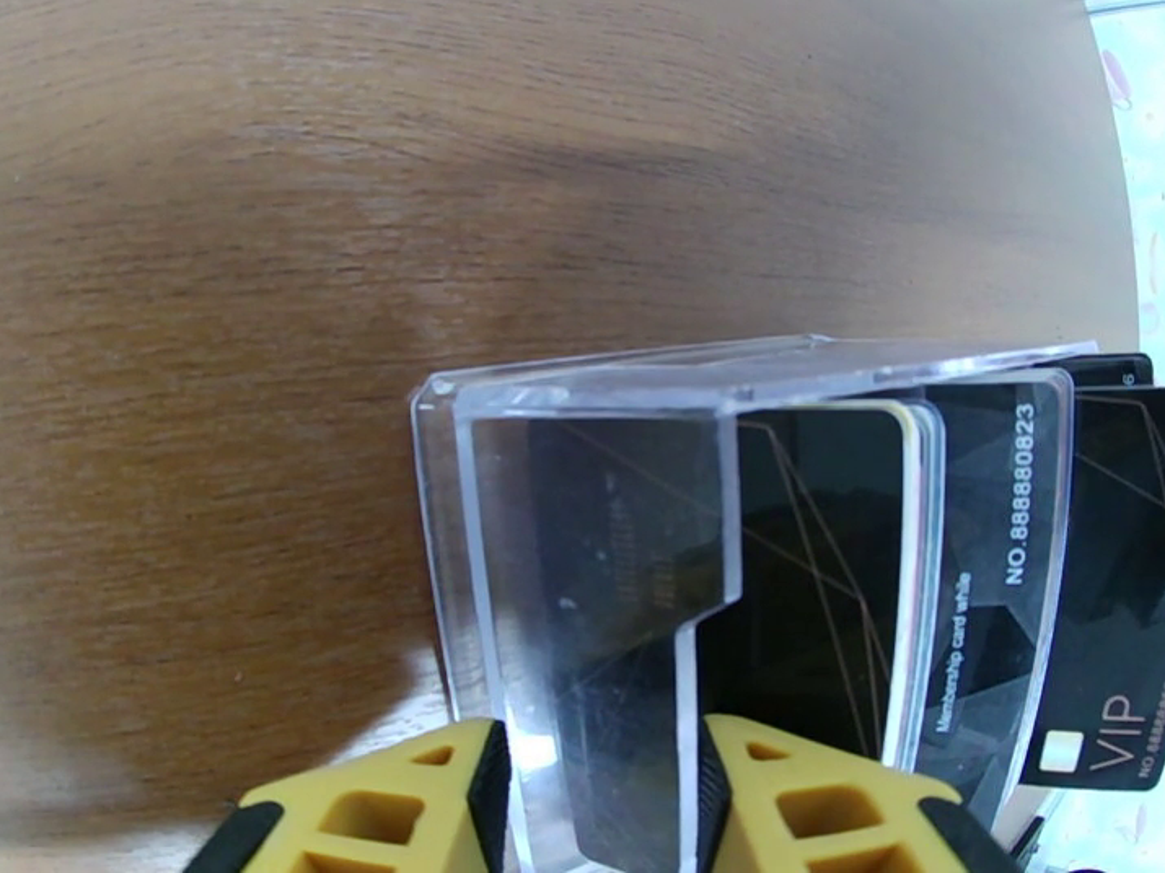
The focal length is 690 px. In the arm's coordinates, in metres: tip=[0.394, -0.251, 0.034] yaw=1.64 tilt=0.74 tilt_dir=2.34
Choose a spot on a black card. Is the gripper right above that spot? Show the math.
Black card: at (1147, 445)
Going straight down, the gripper lands at: (623, 733)
Error right in the picture ≈ 0.079 m
Error up in the picture ≈ 0.040 m
Picture right, in the arm's axes = (cos(yaw), sin(yaw)) = (cos(1.64), sin(1.64)) = (-0.069, 0.998)
Picture up, in the arm's axes = (-sin(yaw), cos(yaw)) = (-0.998, -0.069)
Move = error right × picture right + error up × picture up = 0.079 × (-0.069, 0.998) + 0.040 × (-0.998, -0.069) = (-0.045, 0.076) m
New position = tip + move = (0.394, -0.251) + (-0.045, 0.076) = (0.349, -0.175) m
Length of the move = √((-0.045)² + 0.076²) = 0.088 m
Lined up (within 0.02 m)? 0.088 ≥ 0.02, so no
